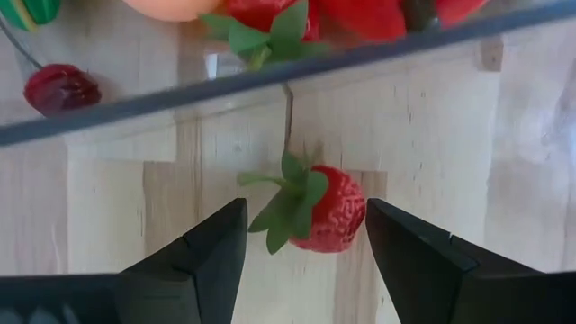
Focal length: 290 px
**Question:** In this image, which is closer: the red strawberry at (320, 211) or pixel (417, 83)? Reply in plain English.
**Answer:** Weighing the red strawberry at (320, 211) against pixel (417, 83) for camera distance, the nearer is the red strawberry at (320, 211).

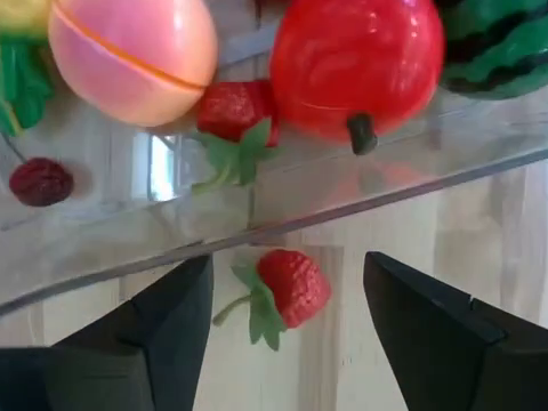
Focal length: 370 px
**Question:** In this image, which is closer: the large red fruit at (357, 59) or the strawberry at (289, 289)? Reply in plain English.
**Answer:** Weighing the large red fruit at (357, 59) against the strawberry at (289, 289) for camera distance, the nearer is the large red fruit.

